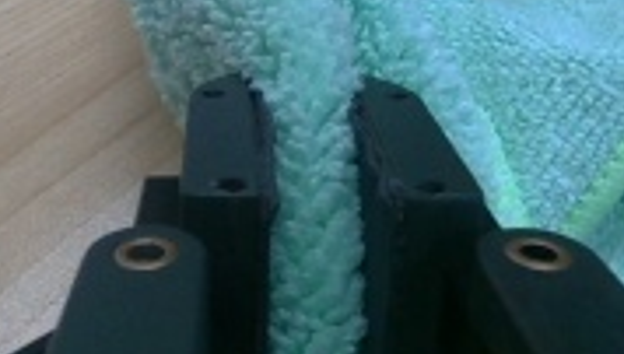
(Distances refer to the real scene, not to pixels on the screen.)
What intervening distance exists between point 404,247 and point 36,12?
0.121 metres

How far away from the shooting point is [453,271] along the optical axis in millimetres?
84

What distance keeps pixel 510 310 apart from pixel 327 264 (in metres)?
0.030

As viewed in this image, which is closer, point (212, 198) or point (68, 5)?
point (212, 198)

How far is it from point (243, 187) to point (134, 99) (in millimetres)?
83

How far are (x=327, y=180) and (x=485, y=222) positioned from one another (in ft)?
0.076

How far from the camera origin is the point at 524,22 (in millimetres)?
166

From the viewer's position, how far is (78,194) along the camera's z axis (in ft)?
0.478

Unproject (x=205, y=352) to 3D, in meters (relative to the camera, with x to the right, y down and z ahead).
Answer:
(-0.009, 0.015, 0.066)

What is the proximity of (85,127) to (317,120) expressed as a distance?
6.9 centimetres

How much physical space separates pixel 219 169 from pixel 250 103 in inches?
0.78

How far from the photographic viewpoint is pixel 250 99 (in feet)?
0.341

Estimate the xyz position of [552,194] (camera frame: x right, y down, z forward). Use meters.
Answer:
(0.043, 0.003, 0.143)

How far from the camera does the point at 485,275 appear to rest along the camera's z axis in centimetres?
7.4

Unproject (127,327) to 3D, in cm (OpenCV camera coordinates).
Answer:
(-1.6, 1.3, 6.5)

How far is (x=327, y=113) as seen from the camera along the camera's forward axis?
0.343ft

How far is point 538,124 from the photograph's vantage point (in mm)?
149

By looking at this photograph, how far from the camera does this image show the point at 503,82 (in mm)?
159

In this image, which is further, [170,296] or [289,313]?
[289,313]

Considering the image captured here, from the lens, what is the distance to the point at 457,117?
0.137 metres

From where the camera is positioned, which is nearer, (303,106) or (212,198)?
(212,198)

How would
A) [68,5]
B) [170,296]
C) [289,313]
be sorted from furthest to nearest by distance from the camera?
[68,5] → [289,313] → [170,296]

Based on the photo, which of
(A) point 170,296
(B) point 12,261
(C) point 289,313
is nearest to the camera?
(A) point 170,296
